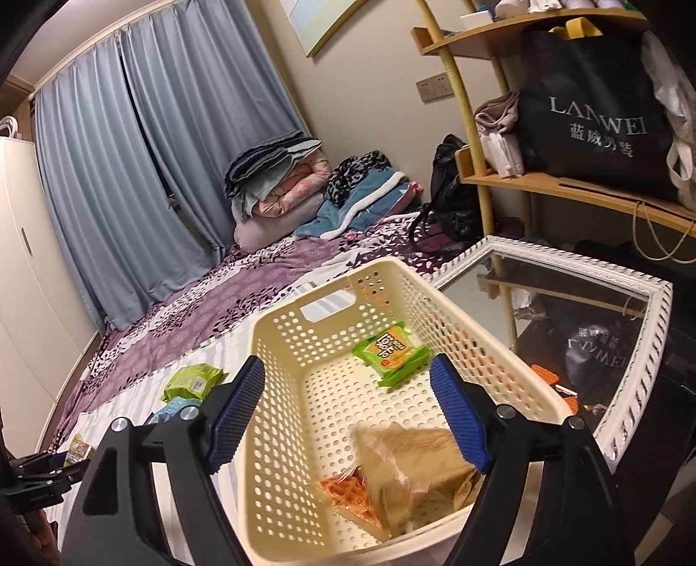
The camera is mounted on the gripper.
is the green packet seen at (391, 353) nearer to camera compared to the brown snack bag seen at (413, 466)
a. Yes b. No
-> b
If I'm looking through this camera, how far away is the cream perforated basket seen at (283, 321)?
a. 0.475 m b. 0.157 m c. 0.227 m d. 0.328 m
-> d
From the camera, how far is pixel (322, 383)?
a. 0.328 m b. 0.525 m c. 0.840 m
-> a
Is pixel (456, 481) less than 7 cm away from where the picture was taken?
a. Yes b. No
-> b
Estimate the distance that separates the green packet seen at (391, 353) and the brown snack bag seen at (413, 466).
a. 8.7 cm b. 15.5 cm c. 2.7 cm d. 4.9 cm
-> b
